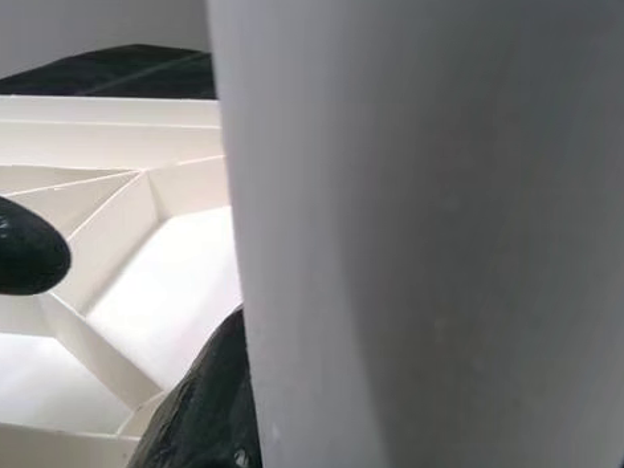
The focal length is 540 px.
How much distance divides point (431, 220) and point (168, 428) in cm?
3.9

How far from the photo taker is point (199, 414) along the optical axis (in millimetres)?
63

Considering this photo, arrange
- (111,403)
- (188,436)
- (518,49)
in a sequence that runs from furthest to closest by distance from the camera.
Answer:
(111,403), (188,436), (518,49)

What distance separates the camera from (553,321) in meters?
0.050

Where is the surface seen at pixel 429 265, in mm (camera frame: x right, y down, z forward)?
(11, 3, 49)

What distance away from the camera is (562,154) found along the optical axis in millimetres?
44

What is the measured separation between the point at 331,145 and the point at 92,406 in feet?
0.574

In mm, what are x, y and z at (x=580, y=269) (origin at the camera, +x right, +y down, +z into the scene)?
(25, 3, 47)

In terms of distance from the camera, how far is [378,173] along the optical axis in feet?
0.155

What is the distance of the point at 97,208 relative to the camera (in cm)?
29.5

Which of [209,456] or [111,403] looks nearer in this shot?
[209,456]

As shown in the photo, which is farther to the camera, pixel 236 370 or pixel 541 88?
pixel 236 370

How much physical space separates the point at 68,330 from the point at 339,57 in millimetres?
206

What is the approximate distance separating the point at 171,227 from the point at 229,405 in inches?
9.70

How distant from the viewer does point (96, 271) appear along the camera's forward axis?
261 mm

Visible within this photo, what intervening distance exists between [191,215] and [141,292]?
71 mm

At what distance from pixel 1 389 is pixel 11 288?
10.8 centimetres

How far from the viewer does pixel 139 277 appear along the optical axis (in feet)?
0.852

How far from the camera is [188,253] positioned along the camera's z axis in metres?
0.276

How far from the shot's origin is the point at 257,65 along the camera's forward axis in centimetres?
4.9

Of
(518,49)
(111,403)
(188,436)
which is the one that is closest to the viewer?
(518,49)

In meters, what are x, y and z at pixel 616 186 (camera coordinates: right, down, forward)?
(0.026, -0.004, 0.044)
